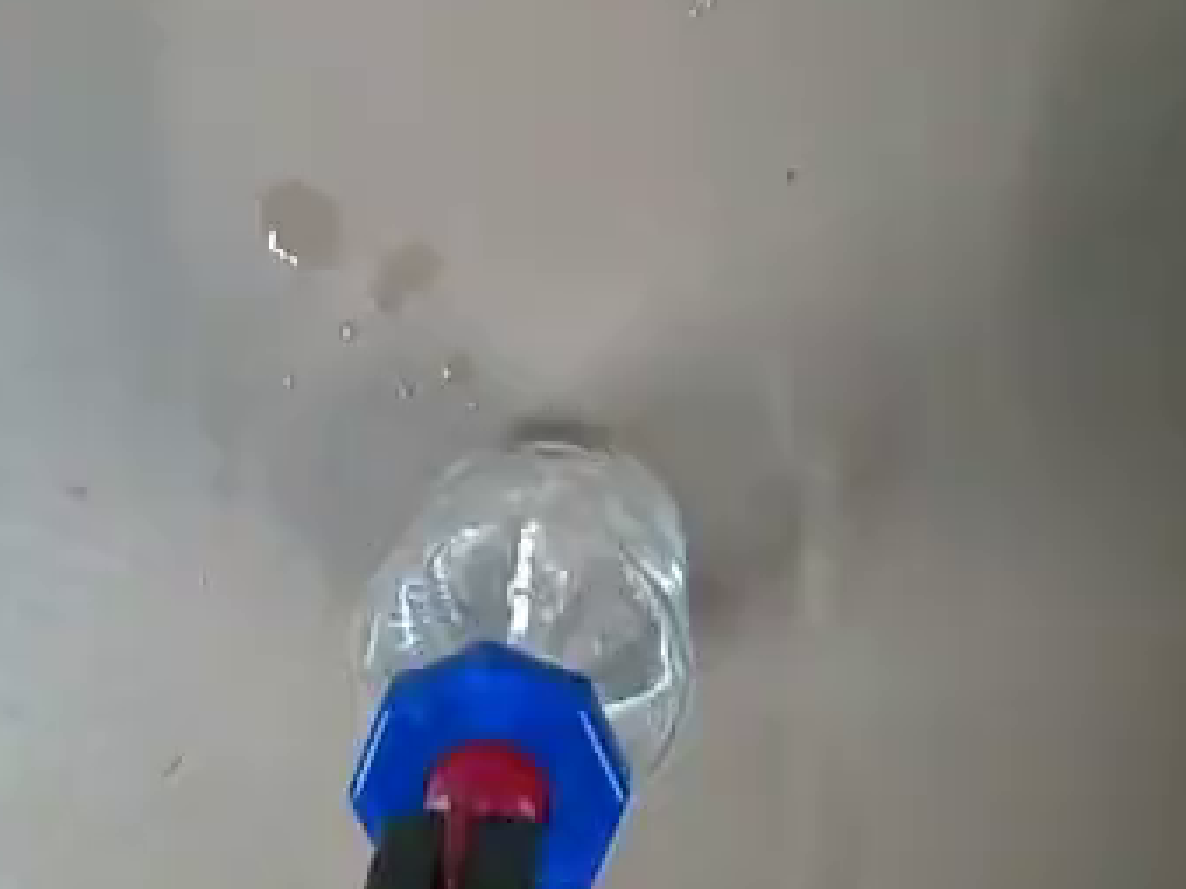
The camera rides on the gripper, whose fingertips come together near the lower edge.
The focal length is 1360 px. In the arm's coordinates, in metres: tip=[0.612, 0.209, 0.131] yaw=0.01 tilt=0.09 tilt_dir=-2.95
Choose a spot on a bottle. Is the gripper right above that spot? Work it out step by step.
Bottle: at (544, 579)
Where the gripper would land: (555, 594)
Offset right in the image ≈ 0.003 m
Offset up in the image ≈ 0.018 m
Image right, in the arm's axes = (cos(yaw), sin(yaw)) = (cos(0.01), sin(0.01)) = (1.000, 0.010)
Image up, in the arm's axes = (-sin(yaw), cos(yaw)) = (-0.010, 1.000)
Move = offset right × image right + offset up × image up = 0.003 × (1.000, 0.010) + 0.018 × (-0.010, 1.000) = (0.003, 0.018) m
New position = tip + move = (0.612, 0.209) + (0.003, 0.018) = (0.615, 0.227) m
Distance to move = √(0.003² + 0.018²) = 0.018 m
Lined up (within 0.02 m)? 0.018 < 0.02, so yes
